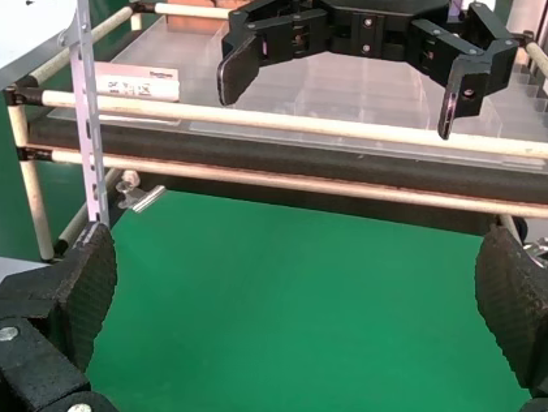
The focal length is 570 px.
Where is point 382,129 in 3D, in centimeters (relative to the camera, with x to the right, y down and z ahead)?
(17.7, -12.5, 93.5)

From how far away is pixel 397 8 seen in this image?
0.994 feet

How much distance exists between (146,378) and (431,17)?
0.422 metres

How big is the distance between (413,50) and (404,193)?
683 mm

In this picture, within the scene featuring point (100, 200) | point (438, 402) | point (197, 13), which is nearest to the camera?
point (438, 402)

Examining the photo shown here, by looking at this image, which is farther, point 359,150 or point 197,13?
point 197,13

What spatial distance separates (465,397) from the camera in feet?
1.845

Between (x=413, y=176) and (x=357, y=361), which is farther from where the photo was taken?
(x=413, y=176)

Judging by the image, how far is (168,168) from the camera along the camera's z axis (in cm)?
100.7

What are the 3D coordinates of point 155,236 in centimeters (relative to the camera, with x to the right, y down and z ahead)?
(-15.4, 4.0, 73.6)

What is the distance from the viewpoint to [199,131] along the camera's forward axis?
41.18 inches

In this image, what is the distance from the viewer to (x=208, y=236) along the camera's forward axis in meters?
0.745

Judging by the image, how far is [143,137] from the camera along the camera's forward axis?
3.364ft

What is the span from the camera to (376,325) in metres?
0.635

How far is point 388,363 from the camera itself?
0.591 meters

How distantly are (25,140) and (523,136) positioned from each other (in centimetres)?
92.8

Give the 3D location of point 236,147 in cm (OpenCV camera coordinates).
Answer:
(-6.7, -10.3, 101.1)

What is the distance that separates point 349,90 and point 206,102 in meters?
0.325

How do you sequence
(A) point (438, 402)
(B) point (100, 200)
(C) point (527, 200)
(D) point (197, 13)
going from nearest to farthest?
(A) point (438, 402), (B) point (100, 200), (C) point (527, 200), (D) point (197, 13)

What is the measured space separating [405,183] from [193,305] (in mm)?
491

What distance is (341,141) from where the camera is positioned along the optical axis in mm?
1039

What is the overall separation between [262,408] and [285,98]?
2.425 feet

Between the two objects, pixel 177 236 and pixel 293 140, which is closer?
pixel 177 236
